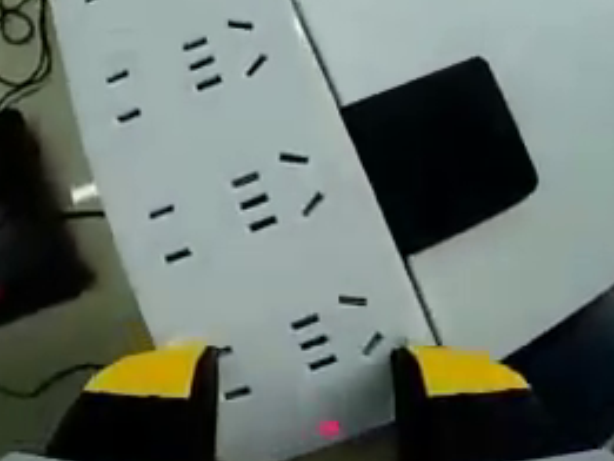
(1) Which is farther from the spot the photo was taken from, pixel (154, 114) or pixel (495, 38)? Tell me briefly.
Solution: pixel (495, 38)
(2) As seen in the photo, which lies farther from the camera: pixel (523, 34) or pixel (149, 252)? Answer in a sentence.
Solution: Pixel (523, 34) is further.
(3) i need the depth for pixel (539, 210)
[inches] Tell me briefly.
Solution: Close to 6.1 inches.
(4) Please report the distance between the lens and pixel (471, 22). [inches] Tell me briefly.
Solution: Close to 6.1 inches.
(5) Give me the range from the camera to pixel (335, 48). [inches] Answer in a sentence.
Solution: Its depth is about 5.9 inches.
